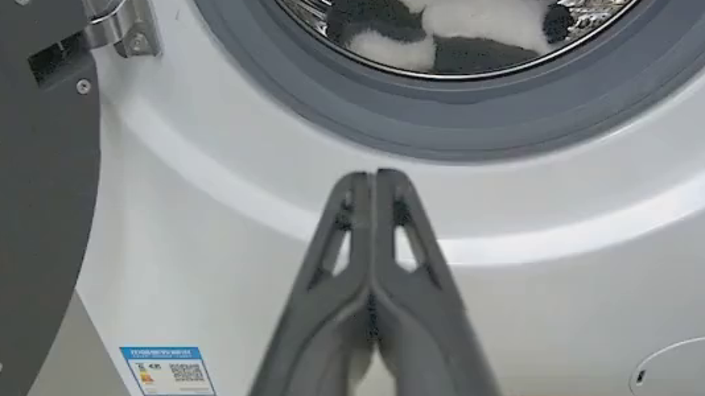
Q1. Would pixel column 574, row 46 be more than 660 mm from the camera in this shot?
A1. Nope

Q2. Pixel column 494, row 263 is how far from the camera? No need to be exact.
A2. About 47 cm from the camera.

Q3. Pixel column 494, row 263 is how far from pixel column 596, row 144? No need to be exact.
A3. Approximately 11 cm.

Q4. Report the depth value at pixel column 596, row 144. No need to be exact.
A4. The camera is 42 cm from pixel column 596, row 144.

